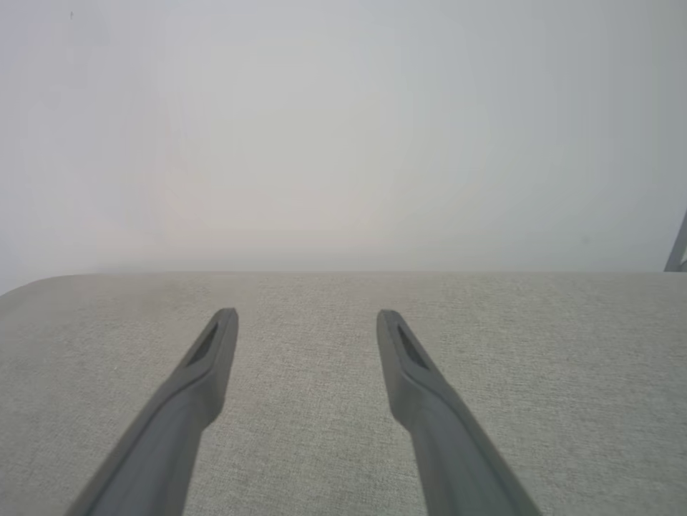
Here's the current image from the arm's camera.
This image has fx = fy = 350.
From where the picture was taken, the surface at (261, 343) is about 295mm away.
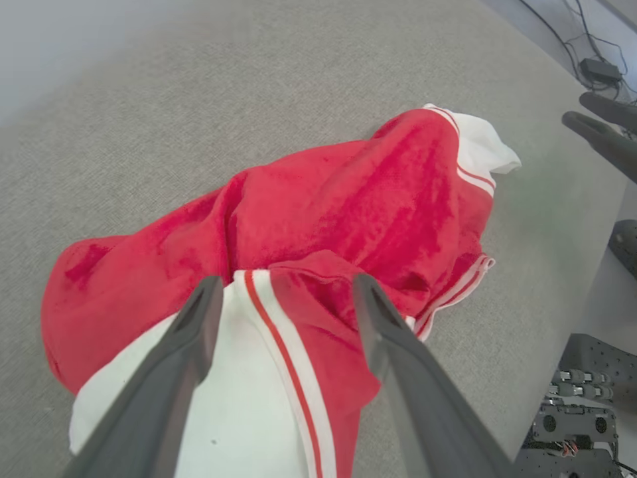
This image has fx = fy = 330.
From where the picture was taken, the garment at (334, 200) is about 224mm away.
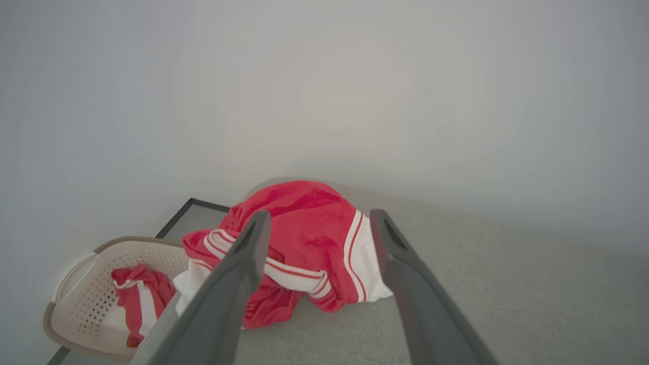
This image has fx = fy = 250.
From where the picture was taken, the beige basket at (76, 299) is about 497mm away.
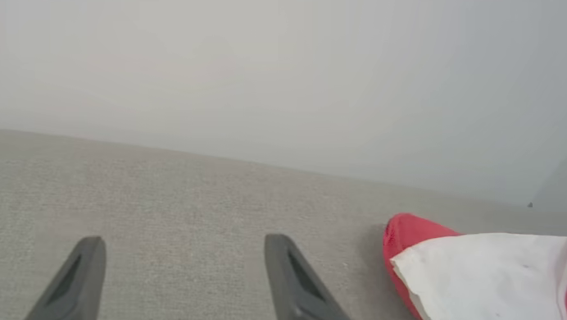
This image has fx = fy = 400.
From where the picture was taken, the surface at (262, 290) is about 295mm away.
